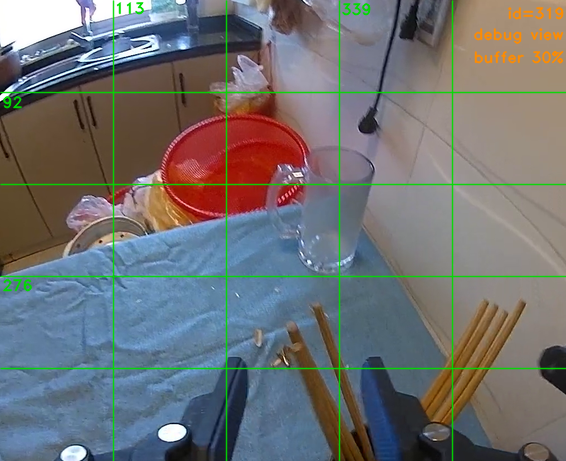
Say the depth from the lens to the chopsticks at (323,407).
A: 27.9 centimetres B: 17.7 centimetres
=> B
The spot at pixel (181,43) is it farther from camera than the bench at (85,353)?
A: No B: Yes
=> B
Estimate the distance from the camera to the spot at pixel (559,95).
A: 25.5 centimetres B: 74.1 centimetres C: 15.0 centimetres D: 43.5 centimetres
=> A
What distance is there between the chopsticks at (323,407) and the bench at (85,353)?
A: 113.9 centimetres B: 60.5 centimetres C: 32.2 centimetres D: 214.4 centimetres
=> C
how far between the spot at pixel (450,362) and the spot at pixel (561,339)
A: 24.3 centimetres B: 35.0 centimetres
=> A
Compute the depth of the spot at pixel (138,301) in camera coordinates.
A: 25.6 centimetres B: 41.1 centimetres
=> B
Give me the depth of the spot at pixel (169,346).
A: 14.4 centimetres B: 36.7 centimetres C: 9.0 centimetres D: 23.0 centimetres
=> B
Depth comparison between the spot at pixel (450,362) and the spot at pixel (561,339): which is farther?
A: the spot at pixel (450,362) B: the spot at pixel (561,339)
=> B
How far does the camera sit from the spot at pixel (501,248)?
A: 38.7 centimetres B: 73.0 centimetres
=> A
